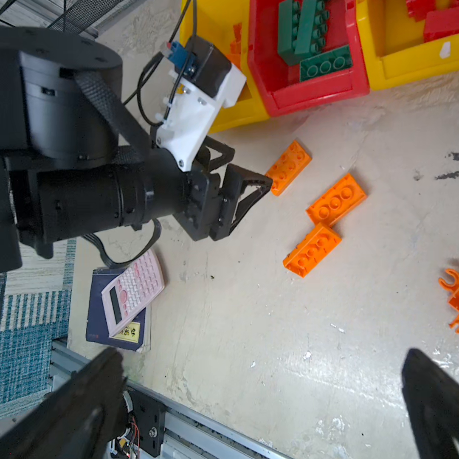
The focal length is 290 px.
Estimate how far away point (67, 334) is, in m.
0.71
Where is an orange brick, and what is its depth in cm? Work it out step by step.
Pixel: (322, 240)
Opposite edges: (290, 271), (332, 230)
Size in the image = √((332 - 290)² + (271 - 230)²) = 59 px
Physical size ≈ 6.5 cm
Distance = focal length · physical size / size in the image = 290 · 6.5 / 59 = 31.9 cm
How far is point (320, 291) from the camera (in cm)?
33.0
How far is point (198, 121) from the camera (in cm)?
23.5
